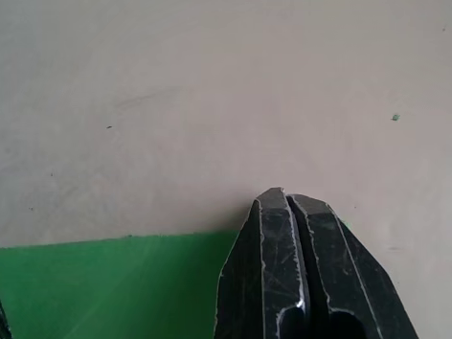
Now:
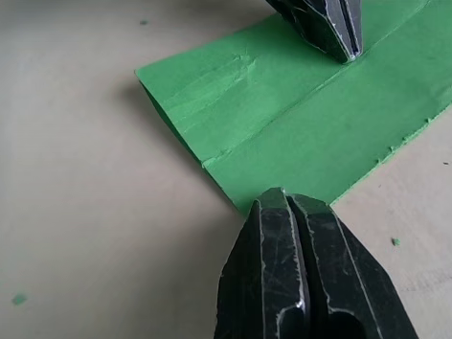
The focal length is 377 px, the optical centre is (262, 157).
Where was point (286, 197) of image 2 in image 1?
on the gripper
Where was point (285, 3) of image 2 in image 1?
out of view
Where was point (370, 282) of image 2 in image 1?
on the gripper
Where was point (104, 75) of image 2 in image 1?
out of view
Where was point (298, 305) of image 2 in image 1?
on the gripper
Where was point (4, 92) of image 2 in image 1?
out of view
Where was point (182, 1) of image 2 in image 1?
out of view
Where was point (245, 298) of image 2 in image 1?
on the gripper
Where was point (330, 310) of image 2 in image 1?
on the gripper
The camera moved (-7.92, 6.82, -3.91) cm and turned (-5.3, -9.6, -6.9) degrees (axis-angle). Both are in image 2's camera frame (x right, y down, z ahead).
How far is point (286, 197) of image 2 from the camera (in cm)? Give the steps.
Match in image 1: it moves with the camera, so can't triangulate
Depth ≈ 9.5 cm
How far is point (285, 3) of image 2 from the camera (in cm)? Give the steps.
Match in image 1: out of view, so can't triangulate
Depth ≈ 13.3 cm
